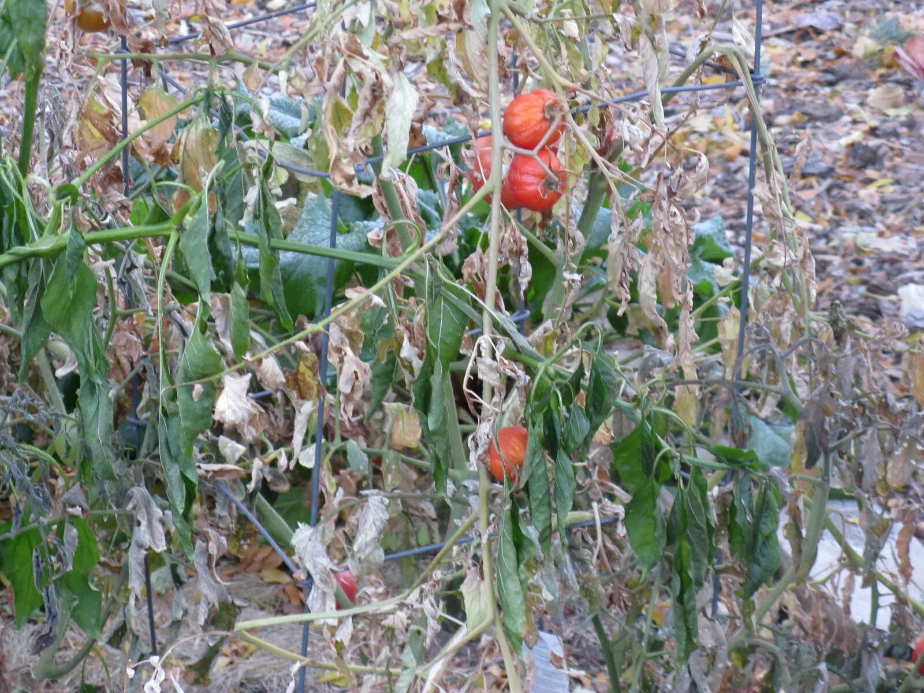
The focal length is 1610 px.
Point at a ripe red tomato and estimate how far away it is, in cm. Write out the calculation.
Pixel: (485, 173)
Opposite edges: (475, 141), (508, 209)
Apparent size = sqrt((508 - 475)^2 + (209 - 141)^2) = 76 px
Actual size ≈ 7.3 cm
Depth = focal length * actual size / apparent size = 1610 * 7.3 / 76 = 154.6 cm
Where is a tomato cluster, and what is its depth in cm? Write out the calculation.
Pixel: (526, 168)
Opposite edges: (515, 209), (539, 89)
Apparent size = sqrt((539 - 515)^2 + (209 - 89)^2) = 122 px
Actual size ≈ 11.0 cm
Depth = focal length * actual size / apparent size = 1610 * 11.0 / 122 = 145.2 cm
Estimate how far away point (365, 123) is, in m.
1.32
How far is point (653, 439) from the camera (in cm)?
145.5
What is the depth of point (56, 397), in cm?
176.6
